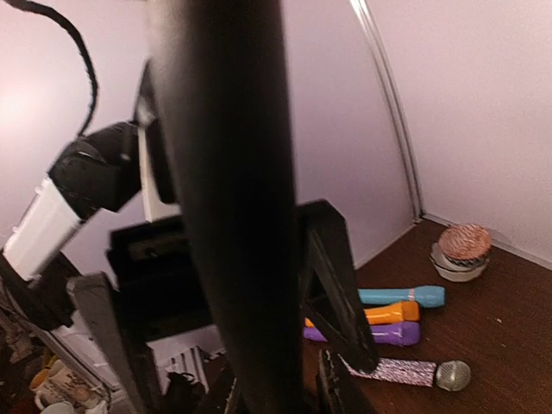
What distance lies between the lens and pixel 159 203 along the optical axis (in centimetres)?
16.8

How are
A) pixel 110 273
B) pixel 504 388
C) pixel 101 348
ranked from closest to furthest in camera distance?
pixel 101 348
pixel 504 388
pixel 110 273

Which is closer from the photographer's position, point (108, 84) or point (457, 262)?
point (108, 84)

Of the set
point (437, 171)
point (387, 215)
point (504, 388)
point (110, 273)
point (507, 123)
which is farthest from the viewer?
point (387, 215)

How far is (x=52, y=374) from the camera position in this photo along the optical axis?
0.49m

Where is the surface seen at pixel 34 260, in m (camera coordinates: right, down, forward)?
(-0.277, 0.062, 0.246)

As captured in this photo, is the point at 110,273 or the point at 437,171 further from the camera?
the point at 437,171

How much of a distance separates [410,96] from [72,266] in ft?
2.54

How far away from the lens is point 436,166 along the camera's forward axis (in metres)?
0.68

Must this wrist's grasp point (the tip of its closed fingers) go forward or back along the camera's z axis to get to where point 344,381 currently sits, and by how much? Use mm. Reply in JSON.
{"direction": "back", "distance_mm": 25}

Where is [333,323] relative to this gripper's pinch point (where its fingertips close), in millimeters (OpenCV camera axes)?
(26, 6, 48)

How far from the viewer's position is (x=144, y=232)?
132 millimetres

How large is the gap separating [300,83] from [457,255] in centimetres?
49.0

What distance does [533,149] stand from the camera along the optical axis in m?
0.40

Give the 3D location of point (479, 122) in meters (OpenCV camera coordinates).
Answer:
(0.415, -0.172, 0.495)

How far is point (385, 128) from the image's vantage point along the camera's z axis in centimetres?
70.8

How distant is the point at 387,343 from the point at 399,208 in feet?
1.41

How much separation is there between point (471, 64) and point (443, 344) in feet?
1.74

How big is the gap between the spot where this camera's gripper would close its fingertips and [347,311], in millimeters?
40

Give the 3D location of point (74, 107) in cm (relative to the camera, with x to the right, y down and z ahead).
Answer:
(-38.3, -18.2, 43.2)

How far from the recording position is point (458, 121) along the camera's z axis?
546mm

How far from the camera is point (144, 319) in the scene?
0.435 feet

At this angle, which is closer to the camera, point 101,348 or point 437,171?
point 101,348

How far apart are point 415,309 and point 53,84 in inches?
31.55

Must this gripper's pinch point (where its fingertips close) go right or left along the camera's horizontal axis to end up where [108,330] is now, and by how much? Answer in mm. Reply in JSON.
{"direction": "left", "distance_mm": 69}

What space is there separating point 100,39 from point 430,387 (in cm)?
84.0

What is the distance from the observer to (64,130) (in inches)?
17.11
